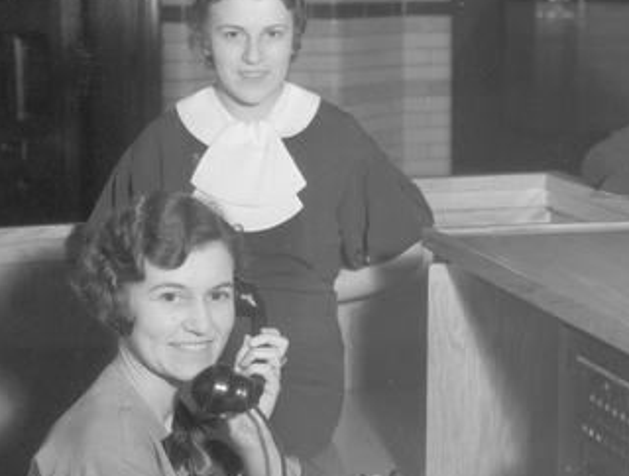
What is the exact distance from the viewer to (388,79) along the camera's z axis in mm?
4812

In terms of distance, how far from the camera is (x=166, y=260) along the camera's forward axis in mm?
1313

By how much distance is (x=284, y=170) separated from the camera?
189cm

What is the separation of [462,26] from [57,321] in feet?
30.1

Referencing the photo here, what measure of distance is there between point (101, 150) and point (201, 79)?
1.22 feet

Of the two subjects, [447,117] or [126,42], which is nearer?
[126,42]

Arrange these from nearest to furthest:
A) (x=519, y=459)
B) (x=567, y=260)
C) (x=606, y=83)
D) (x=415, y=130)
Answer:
(x=567, y=260) < (x=519, y=459) < (x=415, y=130) < (x=606, y=83)

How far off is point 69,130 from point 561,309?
122 inches

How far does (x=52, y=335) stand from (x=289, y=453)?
1.20ft

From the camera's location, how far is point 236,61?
1.90 m

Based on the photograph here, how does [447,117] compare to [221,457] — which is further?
[447,117]

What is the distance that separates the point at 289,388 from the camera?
1.98 meters

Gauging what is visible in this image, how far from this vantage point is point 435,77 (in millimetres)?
4941

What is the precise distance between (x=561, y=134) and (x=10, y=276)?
8.19 metres

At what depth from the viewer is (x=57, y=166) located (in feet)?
13.7

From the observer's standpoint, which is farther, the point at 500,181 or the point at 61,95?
the point at 61,95

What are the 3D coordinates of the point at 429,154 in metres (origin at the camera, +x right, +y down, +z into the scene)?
(0.39, -0.29, 5.13)

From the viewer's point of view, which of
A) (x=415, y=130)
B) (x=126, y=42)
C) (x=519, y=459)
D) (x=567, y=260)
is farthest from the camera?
(x=415, y=130)

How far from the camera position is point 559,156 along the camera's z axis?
9245mm

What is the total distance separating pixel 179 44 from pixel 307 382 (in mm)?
2308

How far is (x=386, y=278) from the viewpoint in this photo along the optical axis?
80.7 inches

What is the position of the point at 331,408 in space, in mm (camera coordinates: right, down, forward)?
(22, 230, 2016)

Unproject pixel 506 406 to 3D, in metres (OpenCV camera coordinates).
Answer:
(0.21, 0.19, 1.67)
